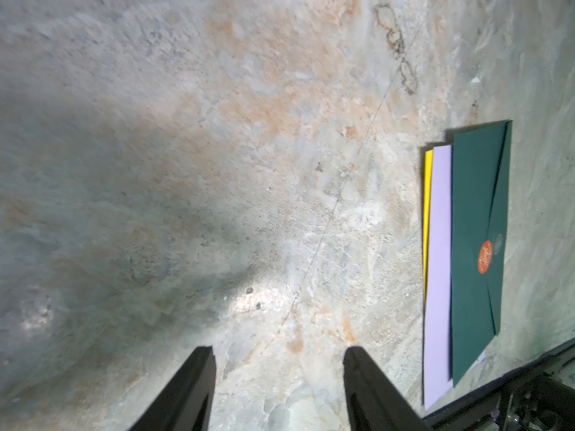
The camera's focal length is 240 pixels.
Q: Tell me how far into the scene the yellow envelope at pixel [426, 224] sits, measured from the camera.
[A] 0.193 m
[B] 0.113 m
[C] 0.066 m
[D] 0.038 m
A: A
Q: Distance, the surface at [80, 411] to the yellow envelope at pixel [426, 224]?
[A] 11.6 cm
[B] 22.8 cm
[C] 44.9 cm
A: B
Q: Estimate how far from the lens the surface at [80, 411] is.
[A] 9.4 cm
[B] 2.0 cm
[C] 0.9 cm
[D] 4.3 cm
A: A
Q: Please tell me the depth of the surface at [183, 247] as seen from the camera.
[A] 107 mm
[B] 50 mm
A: A
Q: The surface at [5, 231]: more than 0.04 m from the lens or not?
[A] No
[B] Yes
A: B
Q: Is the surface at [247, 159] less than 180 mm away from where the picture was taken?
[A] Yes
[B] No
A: A
